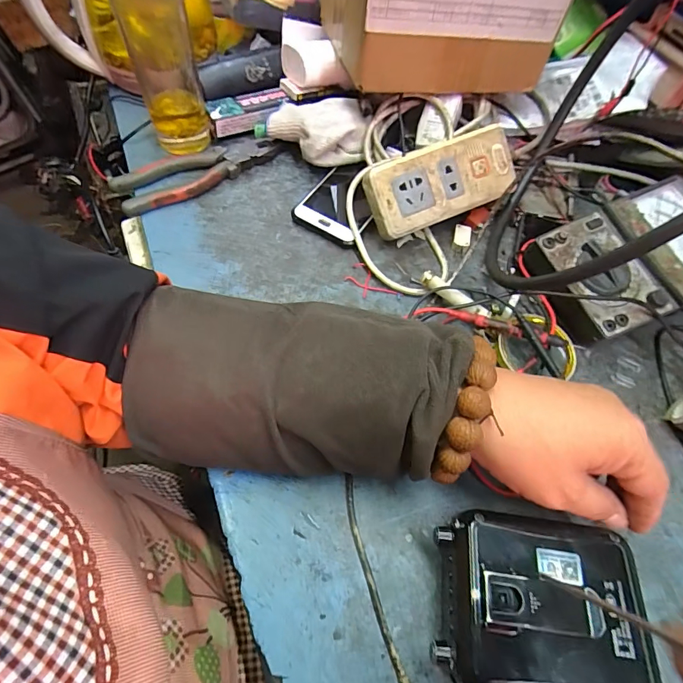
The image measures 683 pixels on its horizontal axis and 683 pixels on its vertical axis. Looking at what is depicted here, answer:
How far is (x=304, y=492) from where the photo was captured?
0.29 meters

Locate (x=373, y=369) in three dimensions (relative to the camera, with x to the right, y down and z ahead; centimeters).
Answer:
(1.8, 1.5, 22.8)

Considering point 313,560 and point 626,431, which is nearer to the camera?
point 626,431

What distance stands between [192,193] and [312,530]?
349 mm

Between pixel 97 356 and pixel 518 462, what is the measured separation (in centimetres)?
24.6

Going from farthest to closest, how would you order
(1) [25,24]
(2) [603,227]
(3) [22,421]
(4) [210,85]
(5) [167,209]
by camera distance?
(1) [25,24] > (4) [210,85] > (5) [167,209] > (2) [603,227] > (3) [22,421]

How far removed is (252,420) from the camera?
0.24 m

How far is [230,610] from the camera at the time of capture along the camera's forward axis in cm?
29.8

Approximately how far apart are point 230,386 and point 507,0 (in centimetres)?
42.0

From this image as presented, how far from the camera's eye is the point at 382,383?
0.734 feet

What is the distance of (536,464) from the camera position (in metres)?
0.23

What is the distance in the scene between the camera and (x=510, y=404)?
0.772ft

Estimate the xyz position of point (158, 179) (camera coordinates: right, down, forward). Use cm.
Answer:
(-19.6, -17.4, 44.1)

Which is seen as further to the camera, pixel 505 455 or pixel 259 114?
pixel 259 114

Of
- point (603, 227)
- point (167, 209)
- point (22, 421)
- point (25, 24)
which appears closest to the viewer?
point (22, 421)

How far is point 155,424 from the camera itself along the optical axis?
25.0 centimetres

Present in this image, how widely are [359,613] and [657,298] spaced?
13.56 inches

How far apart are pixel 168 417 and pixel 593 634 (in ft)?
0.87

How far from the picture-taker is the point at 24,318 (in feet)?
0.68

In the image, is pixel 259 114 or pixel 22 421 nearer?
pixel 22 421

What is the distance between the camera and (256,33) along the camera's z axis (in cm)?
52.9

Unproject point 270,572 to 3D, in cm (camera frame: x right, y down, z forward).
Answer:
(-4.6, 14.9, 26.5)

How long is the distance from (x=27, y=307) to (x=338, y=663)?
0.26m
